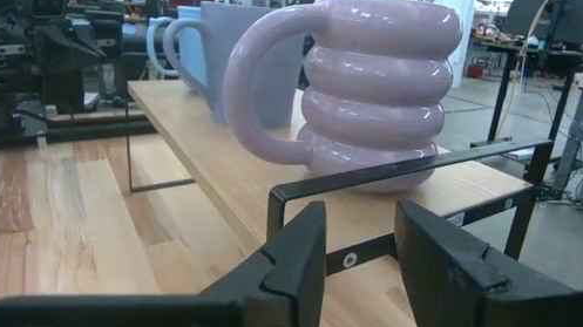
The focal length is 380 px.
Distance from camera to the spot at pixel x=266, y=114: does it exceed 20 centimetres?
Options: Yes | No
Yes

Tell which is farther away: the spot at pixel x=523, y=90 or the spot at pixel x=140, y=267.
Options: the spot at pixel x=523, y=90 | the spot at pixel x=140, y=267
the spot at pixel x=523, y=90

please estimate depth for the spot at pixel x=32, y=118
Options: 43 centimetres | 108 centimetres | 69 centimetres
69 centimetres

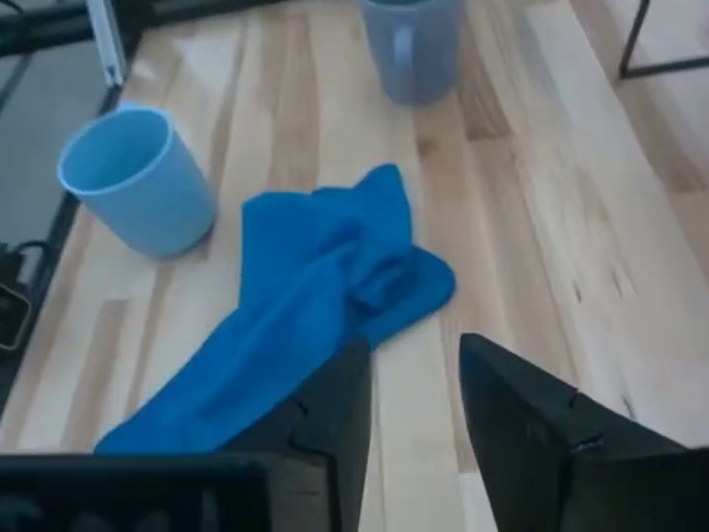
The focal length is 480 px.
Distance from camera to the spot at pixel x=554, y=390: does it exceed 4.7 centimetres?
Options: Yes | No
Yes

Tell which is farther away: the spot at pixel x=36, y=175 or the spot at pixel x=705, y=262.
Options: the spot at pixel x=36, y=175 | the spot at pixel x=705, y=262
the spot at pixel x=36, y=175

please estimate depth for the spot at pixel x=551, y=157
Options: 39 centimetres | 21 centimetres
39 centimetres

